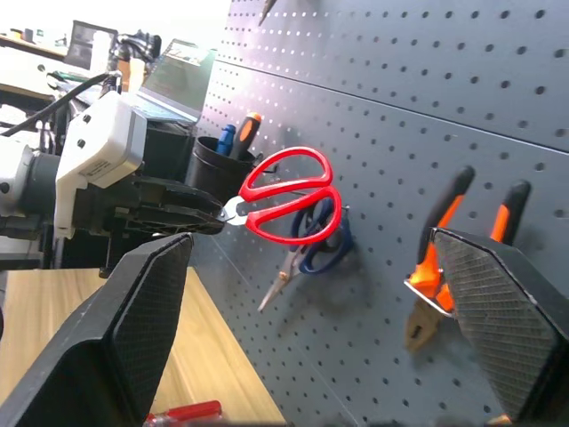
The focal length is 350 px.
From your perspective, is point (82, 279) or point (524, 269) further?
point (82, 279)

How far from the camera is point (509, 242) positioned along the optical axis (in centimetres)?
22.1

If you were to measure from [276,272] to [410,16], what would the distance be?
31.3 centimetres

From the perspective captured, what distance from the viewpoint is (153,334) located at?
7.6 cm

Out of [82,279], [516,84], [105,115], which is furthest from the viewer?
[82,279]

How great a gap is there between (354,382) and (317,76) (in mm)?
333

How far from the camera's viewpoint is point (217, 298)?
1.937 feet

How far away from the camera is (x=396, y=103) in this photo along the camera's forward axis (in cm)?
31.6

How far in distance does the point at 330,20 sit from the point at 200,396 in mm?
470

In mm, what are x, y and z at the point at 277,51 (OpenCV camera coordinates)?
(-3, -227, 489)

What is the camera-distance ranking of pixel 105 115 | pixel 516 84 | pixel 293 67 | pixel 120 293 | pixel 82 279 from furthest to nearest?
pixel 82 279, pixel 293 67, pixel 516 84, pixel 105 115, pixel 120 293

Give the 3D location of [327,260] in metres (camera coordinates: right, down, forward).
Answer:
(0.049, 0.049, 0.365)

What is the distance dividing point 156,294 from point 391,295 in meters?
0.26

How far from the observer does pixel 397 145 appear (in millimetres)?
310

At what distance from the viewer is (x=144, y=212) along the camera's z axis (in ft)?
0.83

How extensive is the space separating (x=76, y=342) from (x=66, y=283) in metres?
0.60

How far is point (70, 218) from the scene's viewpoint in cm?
22.3

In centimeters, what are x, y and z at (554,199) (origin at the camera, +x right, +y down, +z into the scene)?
(17.0, -0.8, 21.4)

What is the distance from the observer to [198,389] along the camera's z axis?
1.414 ft

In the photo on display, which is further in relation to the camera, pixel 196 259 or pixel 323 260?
pixel 196 259

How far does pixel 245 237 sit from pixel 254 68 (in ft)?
0.86

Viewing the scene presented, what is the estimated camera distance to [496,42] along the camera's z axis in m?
0.25

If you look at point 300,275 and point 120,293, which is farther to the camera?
point 300,275
